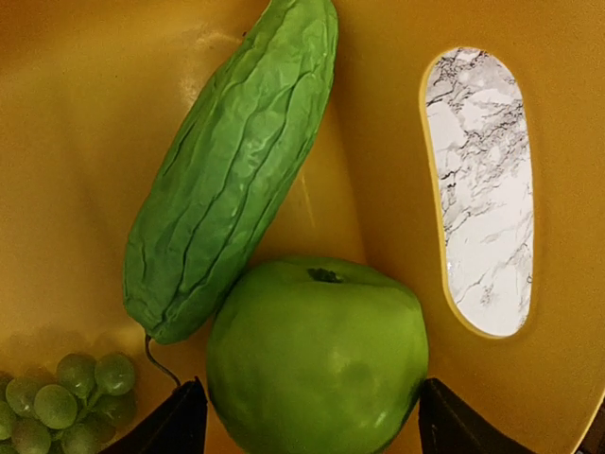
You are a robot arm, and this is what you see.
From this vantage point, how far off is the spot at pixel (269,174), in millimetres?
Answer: Approx. 85 millimetres
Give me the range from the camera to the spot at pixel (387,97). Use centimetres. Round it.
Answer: Approx. 9 centimetres
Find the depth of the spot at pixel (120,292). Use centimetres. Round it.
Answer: Approx. 11 centimetres
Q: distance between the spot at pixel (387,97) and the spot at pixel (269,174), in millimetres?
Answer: Approx. 45 millimetres
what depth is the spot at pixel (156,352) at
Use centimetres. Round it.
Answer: Approx. 12 centimetres
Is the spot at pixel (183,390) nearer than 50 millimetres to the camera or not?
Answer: No
